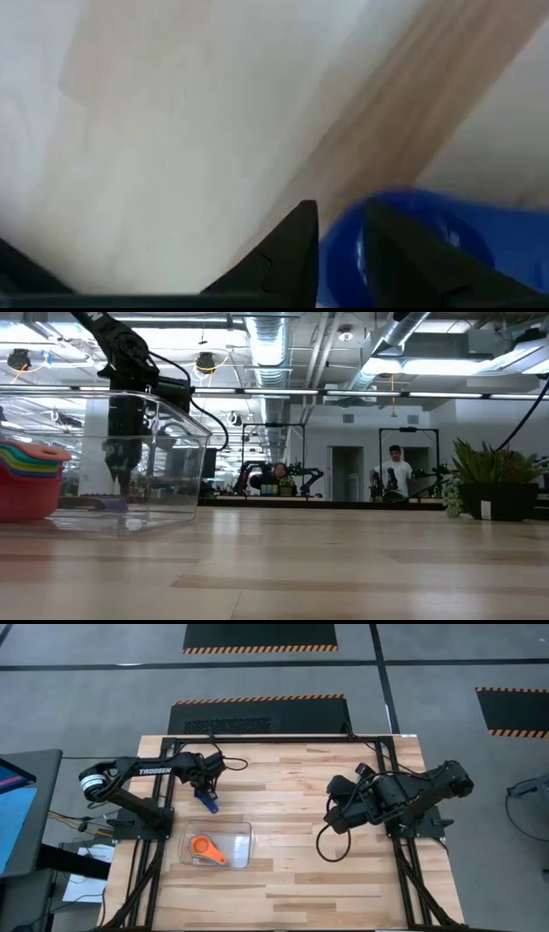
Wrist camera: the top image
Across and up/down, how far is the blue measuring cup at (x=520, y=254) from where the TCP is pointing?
Right: 53 mm, down: 13 mm.
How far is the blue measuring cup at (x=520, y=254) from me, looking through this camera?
115 mm.
